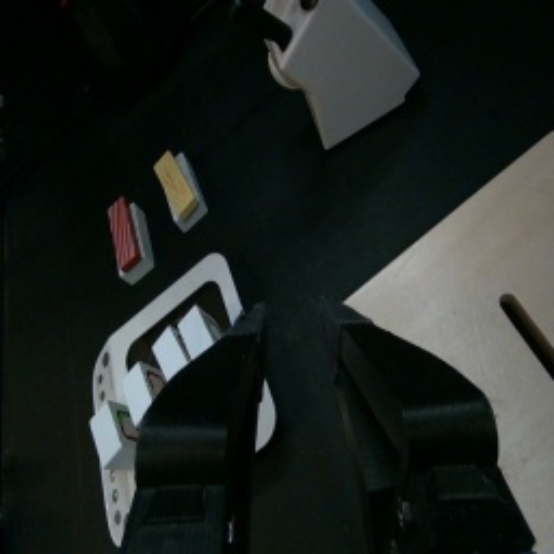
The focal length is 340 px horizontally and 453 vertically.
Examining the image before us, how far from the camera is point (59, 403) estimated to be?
39.4cm

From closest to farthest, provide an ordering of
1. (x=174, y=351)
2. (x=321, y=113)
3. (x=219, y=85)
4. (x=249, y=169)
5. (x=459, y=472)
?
(x=459, y=472)
(x=174, y=351)
(x=321, y=113)
(x=249, y=169)
(x=219, y=85)

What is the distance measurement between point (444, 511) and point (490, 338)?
0.134 metres

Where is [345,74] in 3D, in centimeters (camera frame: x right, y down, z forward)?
(6.7, -14.9, 32.9)

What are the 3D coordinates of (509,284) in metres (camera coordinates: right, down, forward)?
(0.123, 0.002, 0.178)

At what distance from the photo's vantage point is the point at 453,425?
7.1 centimetres

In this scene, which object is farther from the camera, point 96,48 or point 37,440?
point 96,48

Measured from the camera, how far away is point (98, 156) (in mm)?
553

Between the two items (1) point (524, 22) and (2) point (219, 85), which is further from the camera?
(2) point (219, 85)

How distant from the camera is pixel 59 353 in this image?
0.424 meters

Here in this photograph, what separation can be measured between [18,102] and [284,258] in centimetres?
69.6

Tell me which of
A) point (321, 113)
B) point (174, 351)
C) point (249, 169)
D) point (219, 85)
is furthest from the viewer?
point (219, 85)

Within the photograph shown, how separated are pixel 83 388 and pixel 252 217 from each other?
9.64 inches

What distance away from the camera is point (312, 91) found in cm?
33.1

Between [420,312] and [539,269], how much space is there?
0.199ft

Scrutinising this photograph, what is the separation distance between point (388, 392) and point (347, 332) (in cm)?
3.2

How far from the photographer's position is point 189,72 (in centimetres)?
54.3

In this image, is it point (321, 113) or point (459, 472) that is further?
point (321, 113)

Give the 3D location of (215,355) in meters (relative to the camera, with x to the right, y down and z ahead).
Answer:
(-0.018, 0.017, 0.099)

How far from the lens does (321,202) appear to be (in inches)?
14.25

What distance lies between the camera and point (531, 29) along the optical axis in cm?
34.5

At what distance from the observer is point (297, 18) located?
294mm

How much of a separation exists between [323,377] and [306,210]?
138mm
